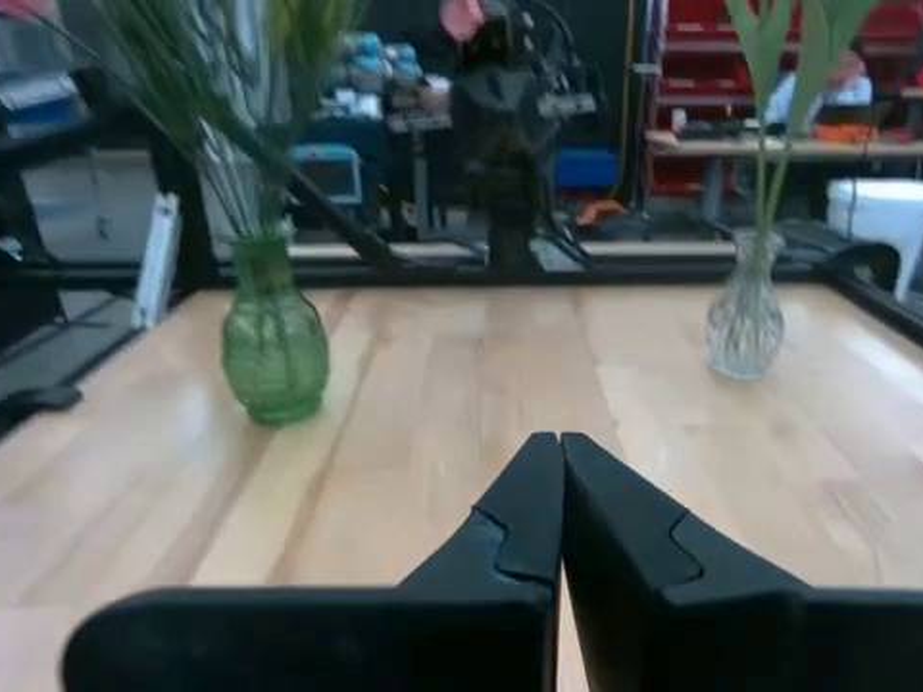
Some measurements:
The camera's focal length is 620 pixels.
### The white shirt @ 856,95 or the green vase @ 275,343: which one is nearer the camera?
The green vase

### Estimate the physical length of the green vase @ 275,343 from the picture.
About 0.13 m

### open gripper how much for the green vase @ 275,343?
About 0.06 m

